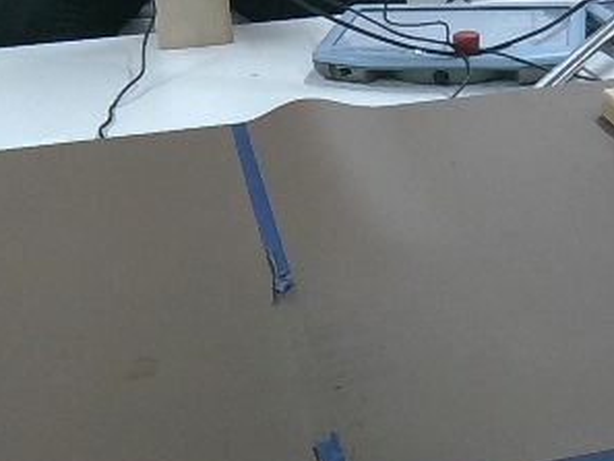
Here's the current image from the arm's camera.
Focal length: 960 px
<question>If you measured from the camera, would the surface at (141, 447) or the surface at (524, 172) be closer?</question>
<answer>the surface at (141, 447)</answer>
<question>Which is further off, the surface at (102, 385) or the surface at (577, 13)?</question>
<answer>the surface at (577, 13)</answer>
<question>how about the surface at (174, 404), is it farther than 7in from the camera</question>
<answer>yep</answer>
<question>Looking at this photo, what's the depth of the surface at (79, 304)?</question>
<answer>18.3in</answer>
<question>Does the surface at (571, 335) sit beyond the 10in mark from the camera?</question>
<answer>yep</answer>
